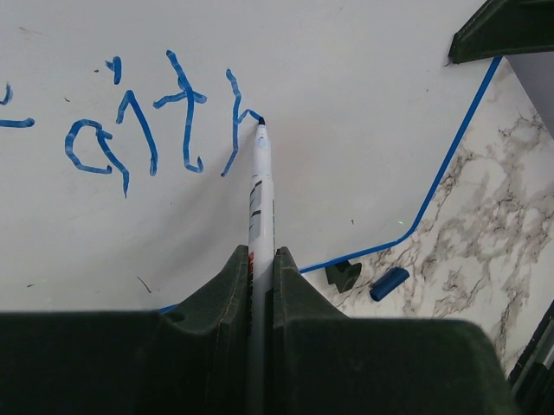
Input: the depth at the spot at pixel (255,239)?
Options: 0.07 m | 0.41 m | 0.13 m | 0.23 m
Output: 0.13 m
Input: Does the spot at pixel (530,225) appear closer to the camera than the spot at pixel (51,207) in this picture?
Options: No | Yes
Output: No
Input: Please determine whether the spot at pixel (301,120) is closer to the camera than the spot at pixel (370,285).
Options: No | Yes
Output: Yes
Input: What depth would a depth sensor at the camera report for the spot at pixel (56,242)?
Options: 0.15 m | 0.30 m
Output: 0.15 m
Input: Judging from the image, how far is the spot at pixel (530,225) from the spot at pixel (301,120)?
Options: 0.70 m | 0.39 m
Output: 0.39 m
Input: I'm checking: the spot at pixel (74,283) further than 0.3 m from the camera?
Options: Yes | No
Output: No
